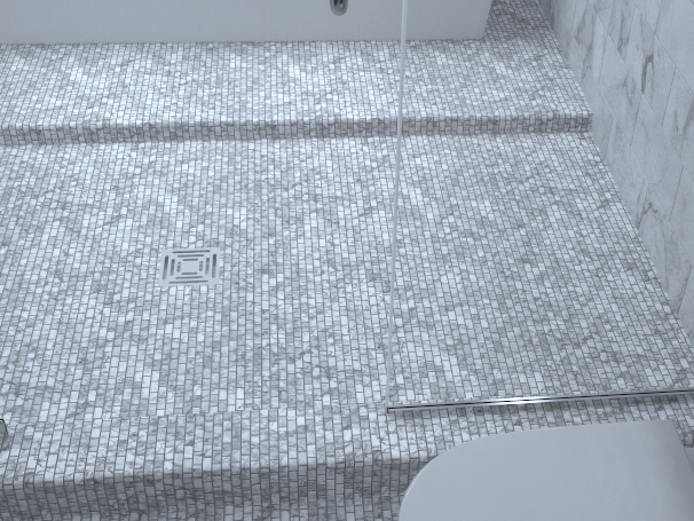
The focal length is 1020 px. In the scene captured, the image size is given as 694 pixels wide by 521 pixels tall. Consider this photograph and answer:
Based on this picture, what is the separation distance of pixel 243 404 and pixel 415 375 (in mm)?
618

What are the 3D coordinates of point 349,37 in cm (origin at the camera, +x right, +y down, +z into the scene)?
(1, -97, 442)

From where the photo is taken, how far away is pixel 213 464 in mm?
1917

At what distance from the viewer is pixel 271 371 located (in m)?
3.43

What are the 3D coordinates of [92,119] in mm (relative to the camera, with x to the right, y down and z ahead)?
(-962, -535, 3927)

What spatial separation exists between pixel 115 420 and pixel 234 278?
616 mm

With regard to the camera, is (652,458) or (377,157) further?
(377,157)

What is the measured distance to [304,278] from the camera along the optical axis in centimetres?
359

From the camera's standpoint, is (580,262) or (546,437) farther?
(580,262)

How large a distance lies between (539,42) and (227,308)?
2.11 meters

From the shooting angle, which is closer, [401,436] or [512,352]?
[401,436]

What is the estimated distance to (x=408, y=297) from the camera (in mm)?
3679

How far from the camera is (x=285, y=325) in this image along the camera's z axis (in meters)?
3.49

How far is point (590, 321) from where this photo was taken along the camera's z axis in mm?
3968

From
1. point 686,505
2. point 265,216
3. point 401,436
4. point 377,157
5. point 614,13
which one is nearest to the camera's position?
point 686,505

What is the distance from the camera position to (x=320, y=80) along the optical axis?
4203 mm

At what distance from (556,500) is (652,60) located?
312 centimetres

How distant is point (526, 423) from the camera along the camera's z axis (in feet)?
6.53

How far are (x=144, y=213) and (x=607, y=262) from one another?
1.84 meters

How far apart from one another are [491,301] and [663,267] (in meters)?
0.86

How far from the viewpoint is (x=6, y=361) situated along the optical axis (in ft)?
11.2

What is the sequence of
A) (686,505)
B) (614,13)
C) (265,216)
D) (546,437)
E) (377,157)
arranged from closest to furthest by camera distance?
(686,505) → (546,437) → (265,216) → (377,157) → (614,13)

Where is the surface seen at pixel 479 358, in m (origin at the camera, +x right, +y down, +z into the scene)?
(0.49, 0.36, 3.71)
